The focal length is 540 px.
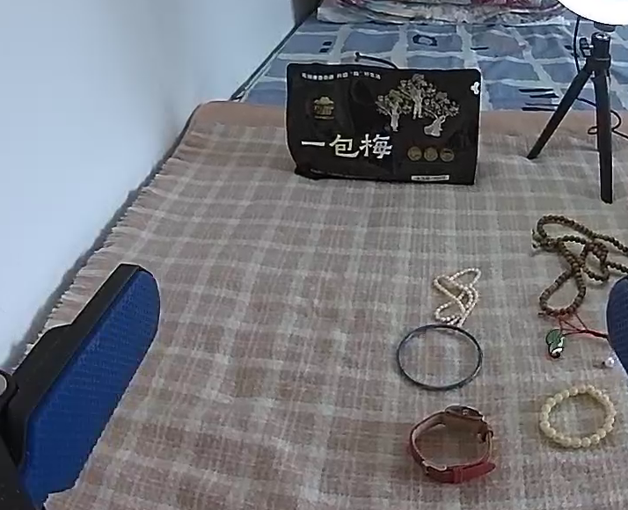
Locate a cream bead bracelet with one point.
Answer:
(579, 415)

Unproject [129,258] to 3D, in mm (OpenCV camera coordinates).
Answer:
(-199, 12, 569)

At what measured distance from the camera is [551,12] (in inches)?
48.63

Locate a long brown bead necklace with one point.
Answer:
(583, 259)

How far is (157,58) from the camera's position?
0.69 meters

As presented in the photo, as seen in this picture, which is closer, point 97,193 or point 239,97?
point 97,193

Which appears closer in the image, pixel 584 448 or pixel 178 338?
pixel 584 448

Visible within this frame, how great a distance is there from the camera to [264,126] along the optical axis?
2.666ft

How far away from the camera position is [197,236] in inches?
23.70

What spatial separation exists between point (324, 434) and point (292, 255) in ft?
0.72

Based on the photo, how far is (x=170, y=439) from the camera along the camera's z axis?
40.0 centimetres

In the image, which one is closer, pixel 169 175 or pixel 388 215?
pixel 388 215

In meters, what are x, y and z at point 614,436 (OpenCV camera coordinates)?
(0.218, 0.152, 0.354)

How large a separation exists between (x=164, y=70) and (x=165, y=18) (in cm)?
7.5

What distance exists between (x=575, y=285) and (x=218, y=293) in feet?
1.13

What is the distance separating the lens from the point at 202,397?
0.43m

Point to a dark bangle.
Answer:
[440,356]

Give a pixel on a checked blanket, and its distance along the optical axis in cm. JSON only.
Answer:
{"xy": [236, 268], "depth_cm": 55.1}

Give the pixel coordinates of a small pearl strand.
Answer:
(457,295)

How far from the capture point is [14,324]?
1.561ft

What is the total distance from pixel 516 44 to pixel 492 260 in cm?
83.6

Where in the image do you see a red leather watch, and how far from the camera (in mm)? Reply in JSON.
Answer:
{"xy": [453, 444], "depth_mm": 380}

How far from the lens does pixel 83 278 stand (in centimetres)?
54.4
